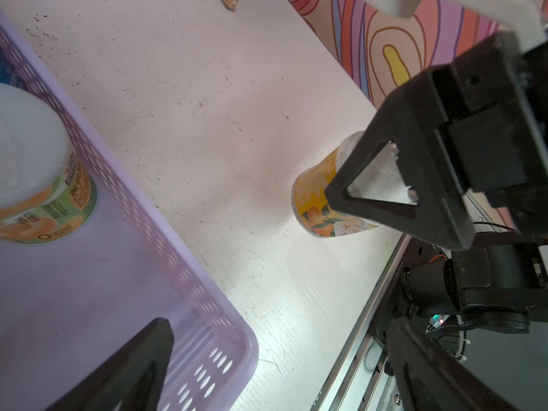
What is the Euclidean distance from the gripper fingertips to the shallow lavender perforated plastic basket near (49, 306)?

Approximately 19.2cm

